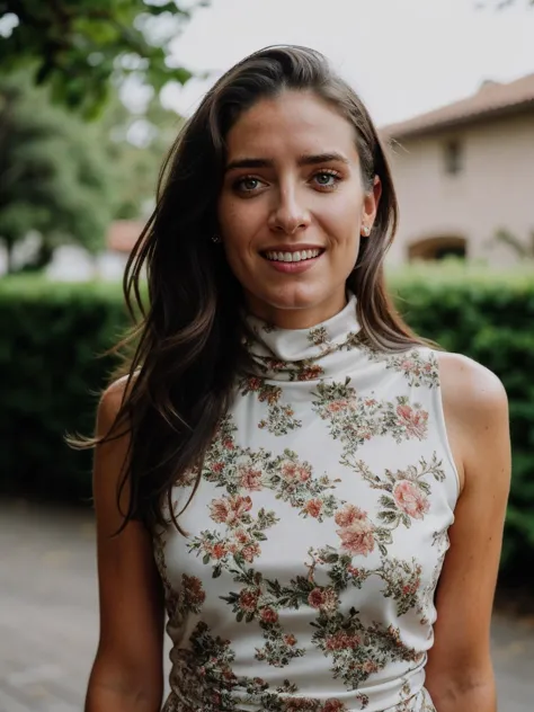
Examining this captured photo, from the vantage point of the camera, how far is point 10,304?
9.52 meters

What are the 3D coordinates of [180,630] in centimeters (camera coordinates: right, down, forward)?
(-17, 55, 189)

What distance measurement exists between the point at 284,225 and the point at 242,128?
0.23 metres

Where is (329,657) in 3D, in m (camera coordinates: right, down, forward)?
(0.12, 0.57, 1.78)

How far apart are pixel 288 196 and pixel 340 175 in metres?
0.13

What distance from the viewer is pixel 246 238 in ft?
6.11

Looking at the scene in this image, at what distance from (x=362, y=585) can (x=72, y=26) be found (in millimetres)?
3783

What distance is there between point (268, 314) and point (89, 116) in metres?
3.37

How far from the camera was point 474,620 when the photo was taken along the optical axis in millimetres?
1912

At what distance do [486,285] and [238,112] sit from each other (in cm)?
426

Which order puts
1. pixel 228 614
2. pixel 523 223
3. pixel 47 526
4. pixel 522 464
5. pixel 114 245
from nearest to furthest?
pixel 228 614
pixel 522 464
pixel 47 526
pixel 523 223
pixel 114 245

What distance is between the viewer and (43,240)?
35938mm

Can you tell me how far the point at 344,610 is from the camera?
178 cm

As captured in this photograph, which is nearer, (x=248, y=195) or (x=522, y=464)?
(x=248, y=195)

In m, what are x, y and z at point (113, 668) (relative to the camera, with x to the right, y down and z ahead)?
(-0.32, 0.65, 1.96)

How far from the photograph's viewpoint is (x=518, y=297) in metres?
5.73

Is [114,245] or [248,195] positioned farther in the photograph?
[114,245]

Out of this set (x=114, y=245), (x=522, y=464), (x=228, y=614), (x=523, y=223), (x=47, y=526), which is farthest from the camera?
(x=114, y=245)

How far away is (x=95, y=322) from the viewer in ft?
28.6

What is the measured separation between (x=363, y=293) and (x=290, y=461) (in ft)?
1.45

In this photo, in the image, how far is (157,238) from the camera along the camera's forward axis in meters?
2.09

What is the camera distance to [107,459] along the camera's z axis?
1.97 m
